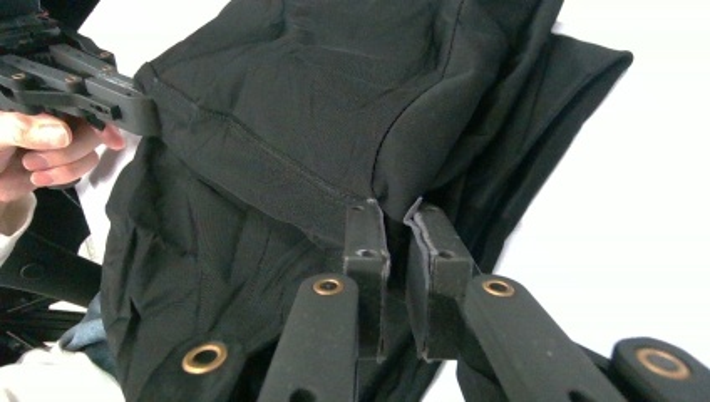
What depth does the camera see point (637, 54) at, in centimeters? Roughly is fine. 10 centimeters
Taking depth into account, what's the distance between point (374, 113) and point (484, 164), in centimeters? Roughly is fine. 4 centimeters
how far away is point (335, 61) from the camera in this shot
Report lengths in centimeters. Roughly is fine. 14 centimeters
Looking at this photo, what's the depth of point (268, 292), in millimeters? 152 millimeters
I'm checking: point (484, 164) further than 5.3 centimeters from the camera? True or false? true
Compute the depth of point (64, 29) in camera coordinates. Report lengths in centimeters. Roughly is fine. 23 centimeters
